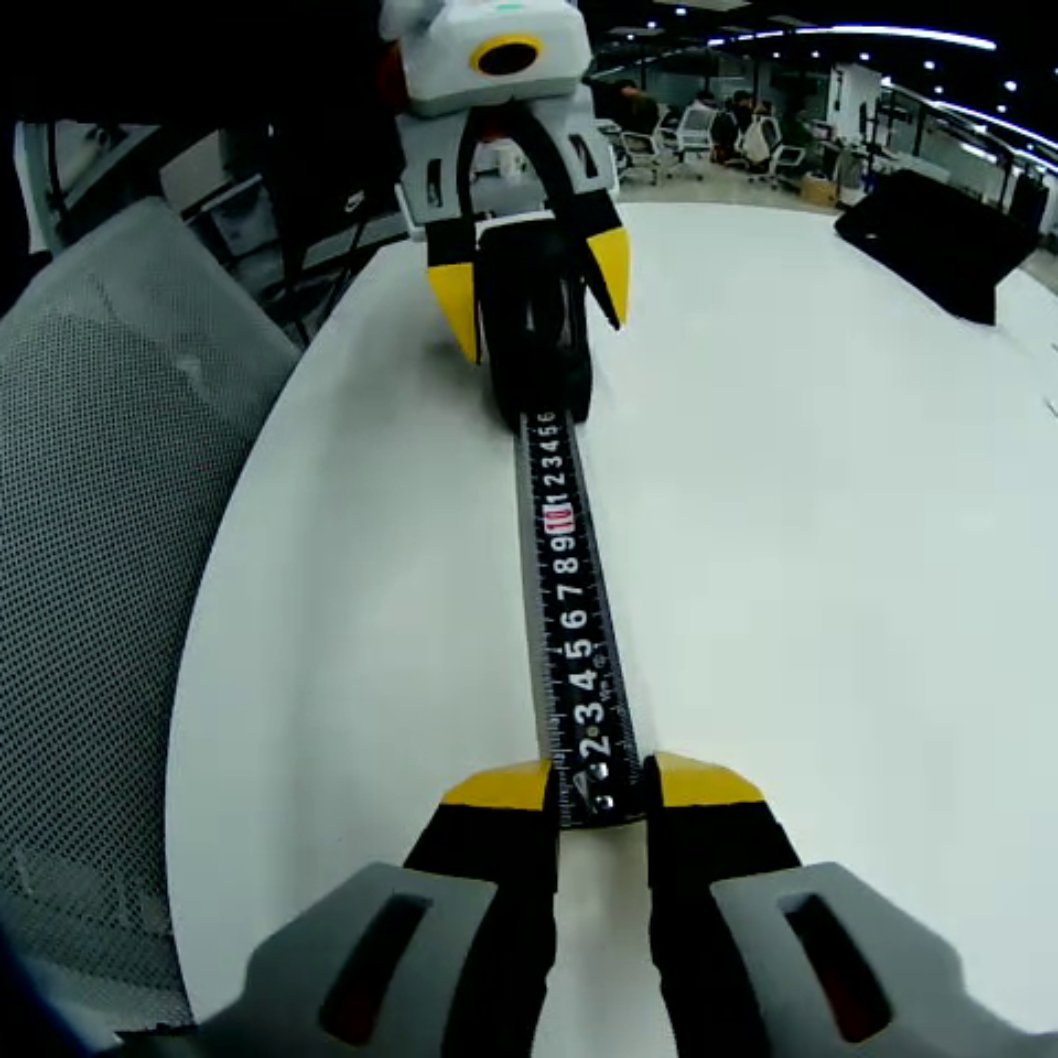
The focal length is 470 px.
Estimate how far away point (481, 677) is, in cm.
14.3
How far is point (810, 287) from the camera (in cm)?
30.8
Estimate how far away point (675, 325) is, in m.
0.265
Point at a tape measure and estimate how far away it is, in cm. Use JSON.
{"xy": [587, 728], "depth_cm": 12.1}
